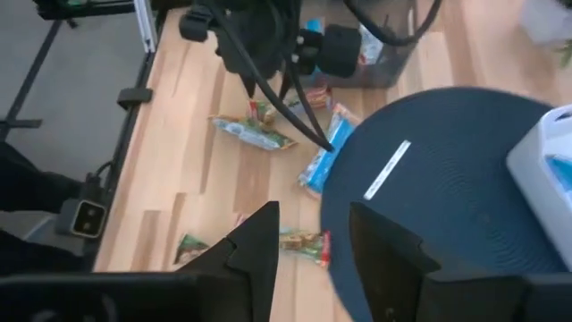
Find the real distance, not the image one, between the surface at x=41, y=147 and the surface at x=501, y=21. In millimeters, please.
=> approx. 2009 mm
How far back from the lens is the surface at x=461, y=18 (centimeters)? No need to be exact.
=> approx. 47 cm
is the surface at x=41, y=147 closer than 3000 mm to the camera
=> yep
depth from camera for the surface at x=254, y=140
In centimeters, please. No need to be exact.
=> approx. 41 cm
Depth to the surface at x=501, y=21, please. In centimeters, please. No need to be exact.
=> approx. 45 cm
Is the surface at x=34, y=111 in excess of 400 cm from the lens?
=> nope
